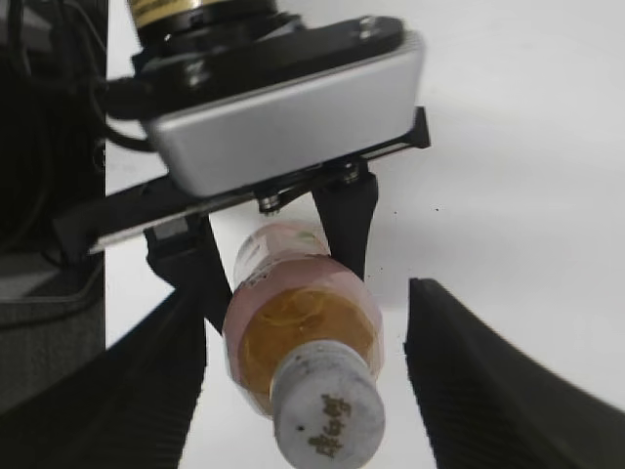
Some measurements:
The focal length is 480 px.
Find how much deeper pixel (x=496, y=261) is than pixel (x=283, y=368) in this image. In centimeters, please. 22.6 cm
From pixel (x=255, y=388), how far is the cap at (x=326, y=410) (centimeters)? 4.5 cm
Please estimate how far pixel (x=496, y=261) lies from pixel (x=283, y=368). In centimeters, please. 26.8 cm
